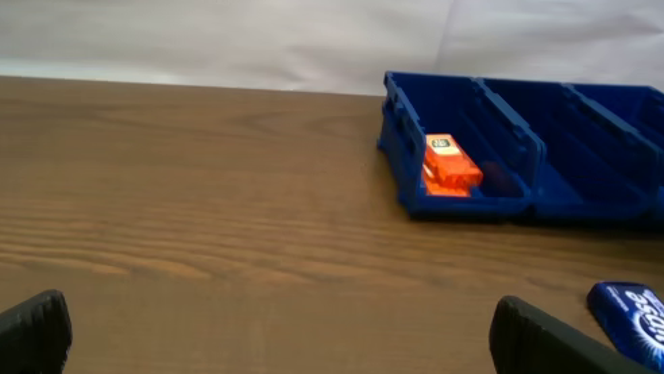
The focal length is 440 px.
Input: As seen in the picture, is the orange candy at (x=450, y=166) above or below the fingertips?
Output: above
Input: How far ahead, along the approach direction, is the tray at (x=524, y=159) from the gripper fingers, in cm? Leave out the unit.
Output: 27.0
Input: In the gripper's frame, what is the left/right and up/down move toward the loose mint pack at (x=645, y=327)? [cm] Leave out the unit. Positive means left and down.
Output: (-22.7, 14.1)
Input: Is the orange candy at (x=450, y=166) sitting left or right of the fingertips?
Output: right
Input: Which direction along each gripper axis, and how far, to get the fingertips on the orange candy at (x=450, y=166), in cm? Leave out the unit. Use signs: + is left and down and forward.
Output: (-14.0, 10.4, 28.3)
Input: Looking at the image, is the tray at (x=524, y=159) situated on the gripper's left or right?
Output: right
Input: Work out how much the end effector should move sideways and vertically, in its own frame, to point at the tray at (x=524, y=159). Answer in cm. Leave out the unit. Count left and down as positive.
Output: (-19.5, 8.9)
